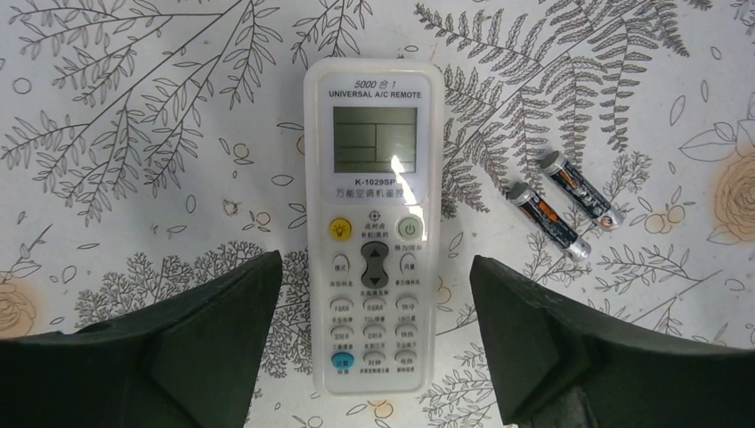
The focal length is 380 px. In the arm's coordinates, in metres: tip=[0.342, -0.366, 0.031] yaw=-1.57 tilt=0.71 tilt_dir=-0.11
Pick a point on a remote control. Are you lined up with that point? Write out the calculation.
Remote control: at (373, 98)
Going straight down, the gripper lands at: (373, 266)
Offset right in the picture ≈ -0.001 m
Offset up in the picture ≈ 0.061 m
Picture right, in the arm's axes = (cos(yaw), sin(yaw)) = (cos(-1.57), sin(-1.57)) = (0.001, -1.000)
Picture up, in the arm's axes = (-sin(yaw), cos(yaw)) = (1.000, 0.001)
Move = offset right × picture right + offset up × picture up = -0.001 × (0.001, -1.000) + 0.061 × (1.000, 0.001) = (0.061, 0.001) m
New position = tip + move = (0.342, -0.366) + (0.061, 0.001) = (0.403, -0.365) m
Length of the move = √(0.061² + 0.001²) = 0.061 m
Lined up (within 0.02 m)? 0.061 ≥ 0.02, so no
